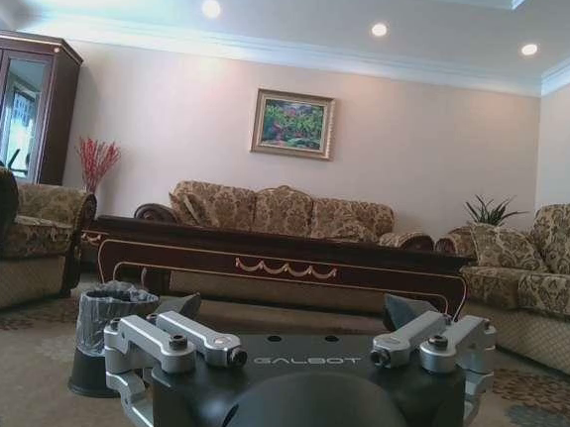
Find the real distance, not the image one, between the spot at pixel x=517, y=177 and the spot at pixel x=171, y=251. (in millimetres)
3721 mm.
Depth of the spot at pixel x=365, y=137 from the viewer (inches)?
154.4 in.
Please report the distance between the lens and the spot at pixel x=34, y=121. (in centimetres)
334.7 cm.
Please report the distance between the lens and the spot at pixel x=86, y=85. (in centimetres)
375.3 cm.
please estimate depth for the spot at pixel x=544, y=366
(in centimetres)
192.7 cm.
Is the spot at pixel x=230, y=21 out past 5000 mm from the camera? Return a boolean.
False
